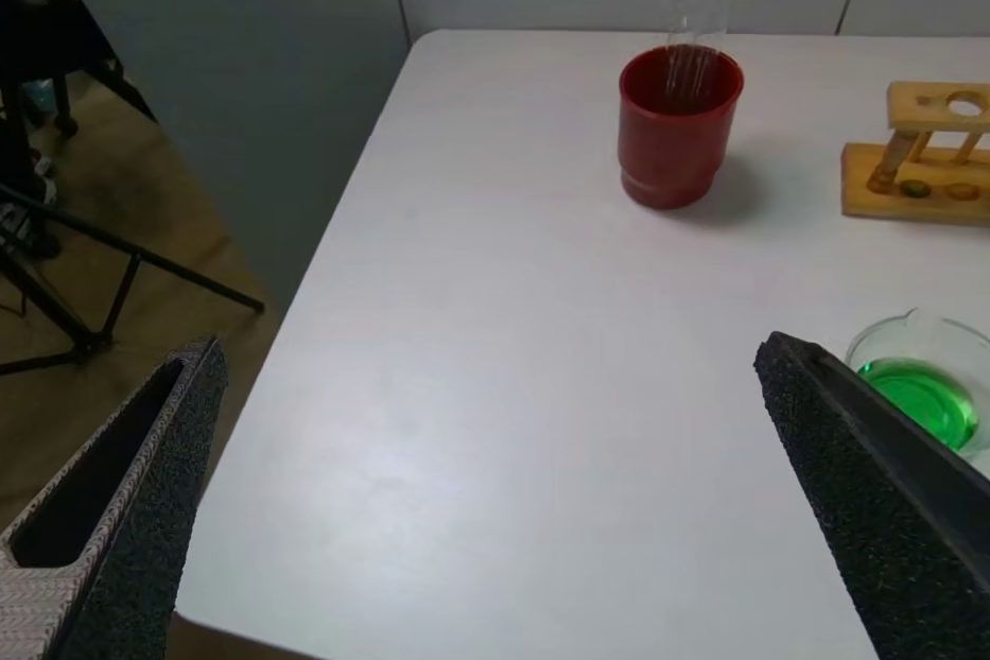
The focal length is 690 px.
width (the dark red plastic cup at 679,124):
7.7 cm.
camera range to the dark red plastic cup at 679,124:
45.0 cm.
